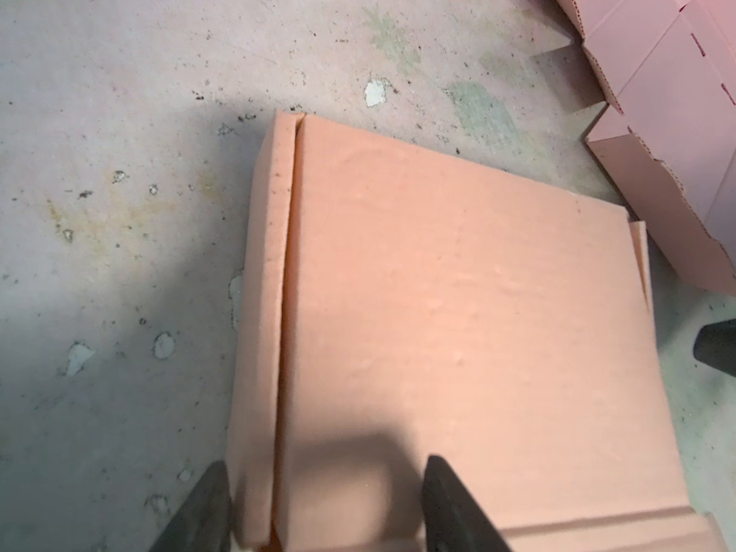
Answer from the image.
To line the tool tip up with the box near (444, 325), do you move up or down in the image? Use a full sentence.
Going by the hand-eye camera, the hand must shift toward the box near (444, 325) up.
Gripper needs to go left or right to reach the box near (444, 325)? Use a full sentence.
Relative to the end effector, the box near (444, 325) falls on the right.
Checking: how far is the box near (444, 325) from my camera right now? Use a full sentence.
In camera coordinates, the box near (444, 325) has a depth of 114 mm.
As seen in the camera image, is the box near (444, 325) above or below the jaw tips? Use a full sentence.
In the camera image, the box near (444, 325) is above the jaw tips.
